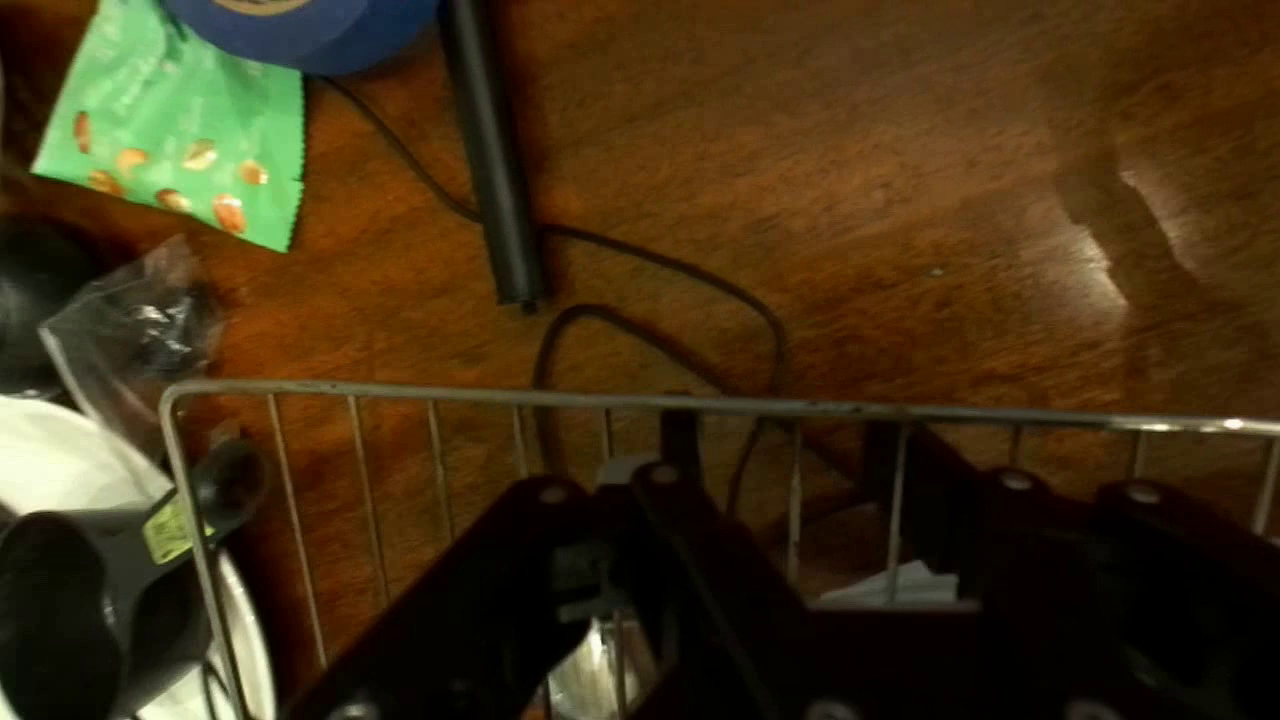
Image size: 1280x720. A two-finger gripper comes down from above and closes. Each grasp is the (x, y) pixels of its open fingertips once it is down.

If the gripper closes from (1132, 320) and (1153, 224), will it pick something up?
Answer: No

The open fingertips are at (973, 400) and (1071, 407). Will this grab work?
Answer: No

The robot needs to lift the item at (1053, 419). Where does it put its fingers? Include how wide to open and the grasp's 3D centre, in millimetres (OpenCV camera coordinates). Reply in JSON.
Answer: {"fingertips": [[1086, 454], [1100, 366]], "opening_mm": 27, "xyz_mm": [132, 14, 217]}

